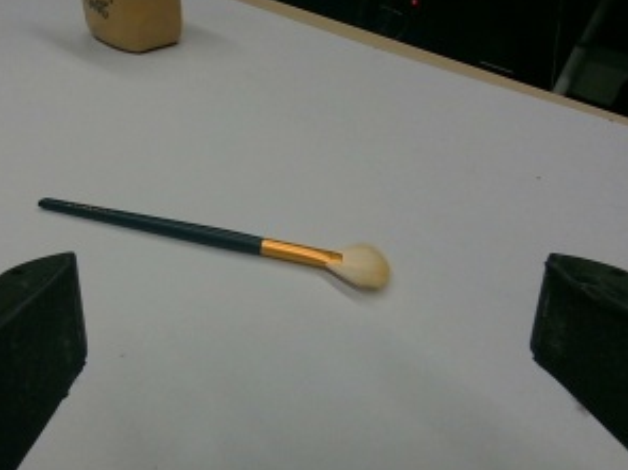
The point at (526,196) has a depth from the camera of 26.9 centimetres.
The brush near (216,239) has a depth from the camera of 20.2 centimetres.
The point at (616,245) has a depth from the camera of 24.4 centimetres.
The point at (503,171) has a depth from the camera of 28.8 centimetres.
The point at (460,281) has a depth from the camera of 20.8 centimetres.
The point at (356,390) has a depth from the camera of 15.9 centimetres.
